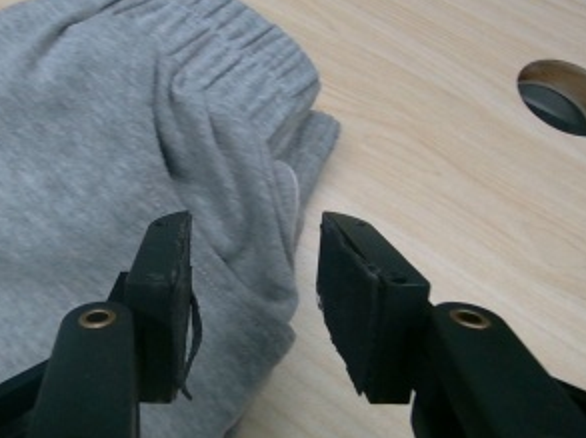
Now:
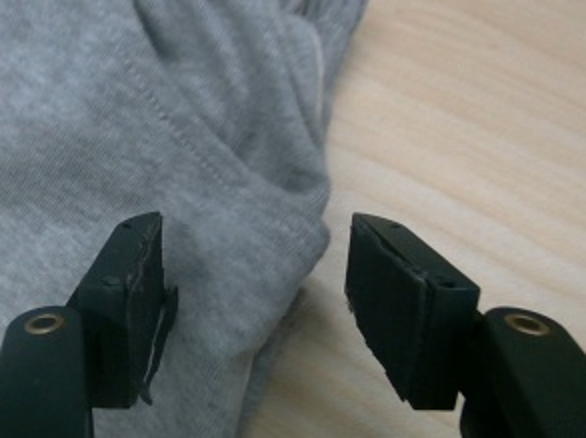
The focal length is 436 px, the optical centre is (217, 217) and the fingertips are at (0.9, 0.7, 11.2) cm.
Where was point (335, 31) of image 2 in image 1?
[311, 160]
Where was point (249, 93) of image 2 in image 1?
[243, 219]
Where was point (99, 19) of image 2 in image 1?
[131, 151]
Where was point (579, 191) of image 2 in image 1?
[491, 300]
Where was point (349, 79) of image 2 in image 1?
[321, 192]
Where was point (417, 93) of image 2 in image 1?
[374, 208]
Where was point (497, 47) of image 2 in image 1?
[440, 174]
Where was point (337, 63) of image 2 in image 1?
[311, 184]
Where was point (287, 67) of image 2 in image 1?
[274, 207]
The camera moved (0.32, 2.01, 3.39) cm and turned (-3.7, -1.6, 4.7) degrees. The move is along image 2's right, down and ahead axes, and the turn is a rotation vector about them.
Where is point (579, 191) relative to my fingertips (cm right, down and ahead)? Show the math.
Same point in image 1: (491, 300)
Lens distortion: small
Without the rotation = (491, 300) rotated by (3.7, 1.6, -4.7) degrees = (511, 249)
Parallax in x = 511 − 579 = -68 px
Pixels from centre = 511 − 217 = 294 px
Depth = (focal length × move right − pixels from centre × move ahead) / parallax = (436 × 0.32 − 294 × 3.39) / (-68) = (139.52 − 996.66) / (-68) = -857.14 / (-68) = 12.6 cm
Right of the camera = (x − centre x) × depth / focal length = (579 − 217) × 12.6 / 436 = 10.5 cm
Down from the camera = (y − centre y) × depth / focal length = (191 − 217) × 12.6 / 436 = -0.8 cm
From the fingertips = (right, down, depth) − fingertips = (10.5, -0.8, 12.6) − (0.9, 0.7, 11.2) = (9.6, -1.5, 1.4) cm
Between the fingers? no
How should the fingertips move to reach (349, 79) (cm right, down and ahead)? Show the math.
Same point in image 1: (321, 192)
Lens distortion: small
Without the rotation = (321, 192) rotated by (3.7, 1.6, -4.7) degrees = (331, 154)
Parallax in y = 154 − 79 = 75 px
Pixels from centre = 154 − 217 = -63 px
Depth = (focal length × move down − pixels from centre × move ahead) / parallax = (436 × 2.01 − (-63) × 3.39) / 75 = (876.36 − (-213.57)) / 75 = 1089.93 / 75 = 14.5 cm
Right of the camera = (x − centre x) × depth / focal length = (349 − 217) × 14.5 / 436 = 4.4 cm
Down from the camera = (y − centre y) × depth / focal length = (79 − 217) × 14.5 / 436 = -4.6 cm
From the fingertips = (right, down, depth) − fingertips = (4.4, -4.6, 14.5) − (0.9, 0.7, 11.2) = (3.5, -5.3, 3.3) cm
Between the fingers? no
